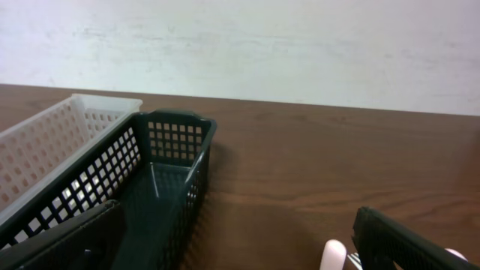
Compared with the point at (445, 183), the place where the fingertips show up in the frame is lower.
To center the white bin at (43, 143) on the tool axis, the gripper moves 0.284 metres left and 0.087 metres down.
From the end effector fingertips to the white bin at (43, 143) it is 0.381 metres.
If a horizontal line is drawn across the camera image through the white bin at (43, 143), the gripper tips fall below it.
